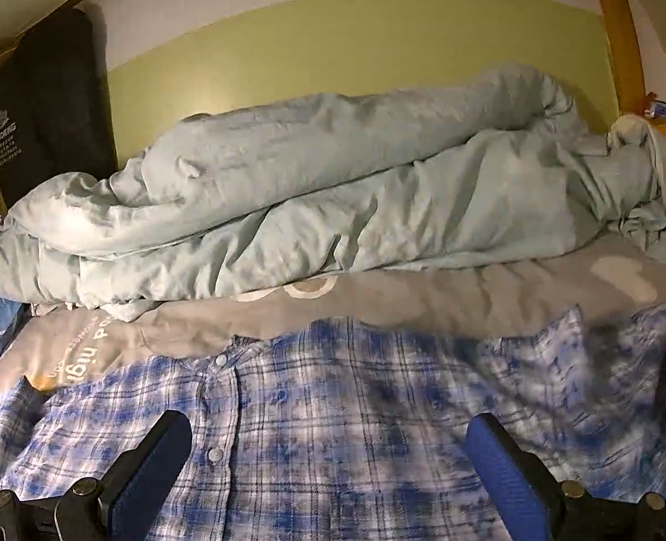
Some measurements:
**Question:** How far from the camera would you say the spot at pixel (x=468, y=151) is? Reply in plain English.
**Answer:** Its depth is about 0.460 m.

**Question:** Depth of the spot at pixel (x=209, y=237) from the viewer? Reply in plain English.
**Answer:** Somewhere near 0.482 m.

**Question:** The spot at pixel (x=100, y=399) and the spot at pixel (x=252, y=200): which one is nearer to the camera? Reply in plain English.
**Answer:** Should be the spot at pixel (x=100, y=399).

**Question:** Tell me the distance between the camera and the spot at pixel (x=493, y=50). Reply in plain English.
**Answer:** Looks like 0.670 m.

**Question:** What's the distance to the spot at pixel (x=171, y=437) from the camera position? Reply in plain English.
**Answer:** Roughly 0.085 m from the viewpoint.

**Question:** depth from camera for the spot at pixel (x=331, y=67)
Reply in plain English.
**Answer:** 0.717 m, roughly.

